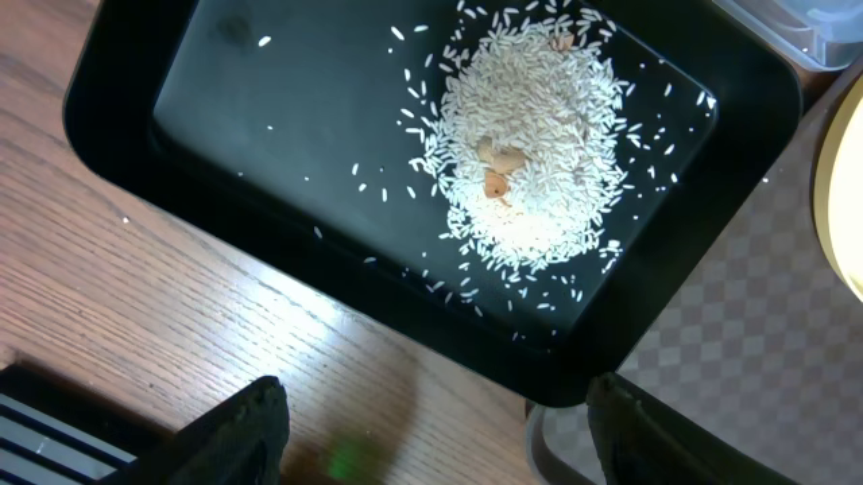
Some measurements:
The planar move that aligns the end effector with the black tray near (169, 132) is 131mm to the left and 27mm up.
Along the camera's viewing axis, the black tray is 215mm out.
